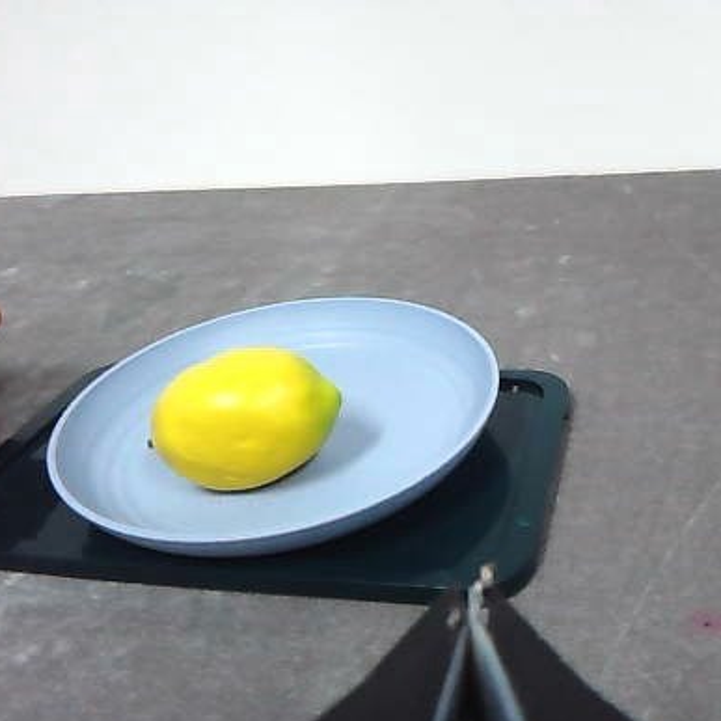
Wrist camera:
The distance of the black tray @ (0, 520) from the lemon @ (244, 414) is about 126 mm.
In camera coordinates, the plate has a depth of 420 mm.
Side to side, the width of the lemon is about 68 mm.
